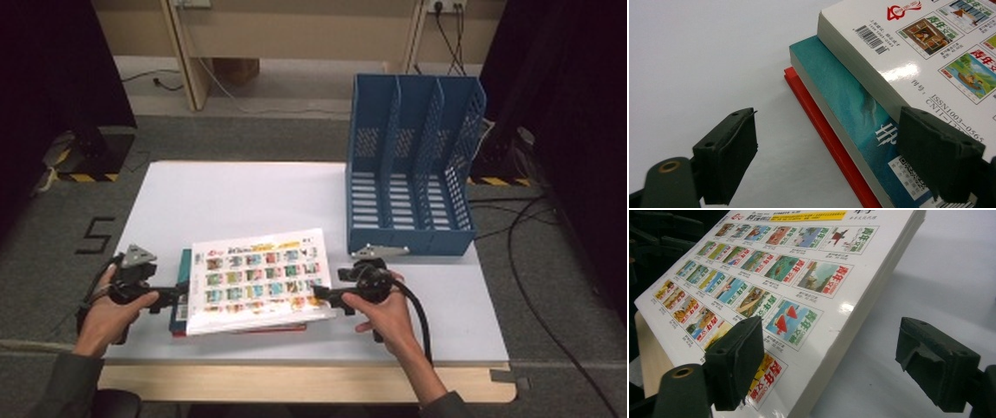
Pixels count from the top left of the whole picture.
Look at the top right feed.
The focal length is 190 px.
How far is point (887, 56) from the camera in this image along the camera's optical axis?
0.110 metres

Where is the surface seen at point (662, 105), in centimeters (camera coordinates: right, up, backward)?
(-13.1, -0.1, -16.3)

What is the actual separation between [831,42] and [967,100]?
0.086m

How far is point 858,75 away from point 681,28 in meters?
0.206

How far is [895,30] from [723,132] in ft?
0.377

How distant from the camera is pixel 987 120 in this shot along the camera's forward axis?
9.5cm

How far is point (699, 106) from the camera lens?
16.2cm

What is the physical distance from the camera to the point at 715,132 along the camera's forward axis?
0.071 m

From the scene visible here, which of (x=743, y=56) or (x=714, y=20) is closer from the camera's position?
(x=743, y=56)

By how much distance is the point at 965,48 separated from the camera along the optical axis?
0.115 meters

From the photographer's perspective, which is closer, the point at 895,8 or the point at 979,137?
the point at 979,137

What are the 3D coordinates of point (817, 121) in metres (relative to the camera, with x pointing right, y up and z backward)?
(0.004, -0.014, -0.146)

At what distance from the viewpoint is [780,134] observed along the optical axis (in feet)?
0.498

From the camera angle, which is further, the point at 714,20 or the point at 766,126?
the point at 714,20

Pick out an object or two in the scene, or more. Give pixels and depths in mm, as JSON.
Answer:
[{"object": "red book", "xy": [811, 112], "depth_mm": 149}, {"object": "teal book", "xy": [837, 87], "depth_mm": 119}]

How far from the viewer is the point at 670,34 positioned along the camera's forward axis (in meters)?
0.202

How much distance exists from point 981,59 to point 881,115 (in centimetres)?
6.9

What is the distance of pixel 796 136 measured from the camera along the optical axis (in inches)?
5.94
